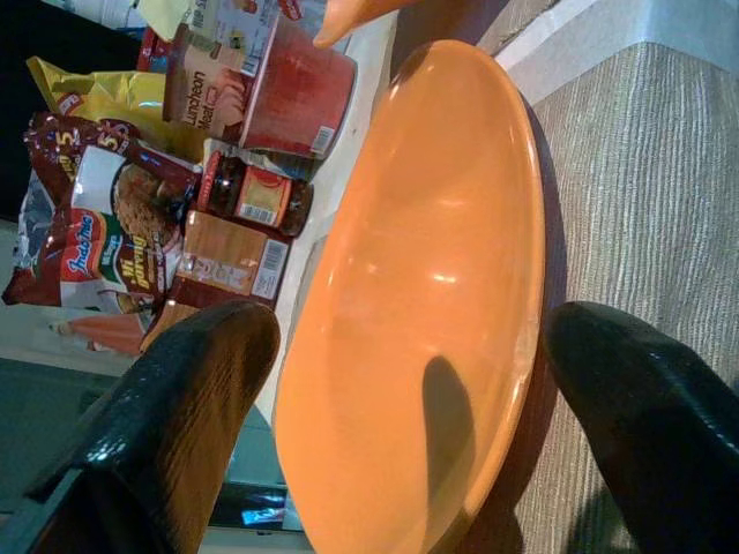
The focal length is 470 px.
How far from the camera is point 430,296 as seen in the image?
0.593 feet

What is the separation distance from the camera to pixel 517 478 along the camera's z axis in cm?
11.5

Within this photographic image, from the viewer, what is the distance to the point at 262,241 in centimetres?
49.2

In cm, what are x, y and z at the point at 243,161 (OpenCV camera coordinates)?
(-13.0, -11.6, 45.8)

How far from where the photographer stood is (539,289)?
110 millimetres

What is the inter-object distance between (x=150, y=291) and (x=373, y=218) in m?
0.31

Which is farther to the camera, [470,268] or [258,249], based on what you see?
[258,249]

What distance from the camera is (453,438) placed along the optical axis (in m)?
0.14

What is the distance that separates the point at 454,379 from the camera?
0.485ft

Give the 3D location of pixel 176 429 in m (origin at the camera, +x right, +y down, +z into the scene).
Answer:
(-0.027, 0.020, 0.063)

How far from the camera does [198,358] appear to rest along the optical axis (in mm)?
70

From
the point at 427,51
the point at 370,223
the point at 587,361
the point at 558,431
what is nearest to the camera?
the point at 587,361

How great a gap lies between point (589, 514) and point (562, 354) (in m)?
0.04

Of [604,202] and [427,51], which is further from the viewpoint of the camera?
[427,51]

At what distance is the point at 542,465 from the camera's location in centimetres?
11.1

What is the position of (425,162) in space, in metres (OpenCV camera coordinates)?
(0.022, -0.052, 0.208)

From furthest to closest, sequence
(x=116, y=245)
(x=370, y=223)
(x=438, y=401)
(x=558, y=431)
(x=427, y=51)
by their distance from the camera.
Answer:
(x=116, y=245), (x=370, y=223), (x=427, y=51), (x=438, y=401), (x=558, y=431)

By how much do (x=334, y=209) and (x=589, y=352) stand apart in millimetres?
310

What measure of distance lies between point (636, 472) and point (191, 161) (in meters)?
0.52

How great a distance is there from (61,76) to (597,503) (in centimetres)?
55.8

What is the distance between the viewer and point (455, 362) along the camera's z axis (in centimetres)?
15.1

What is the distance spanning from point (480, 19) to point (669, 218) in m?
0.13

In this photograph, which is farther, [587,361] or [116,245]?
[116,245]
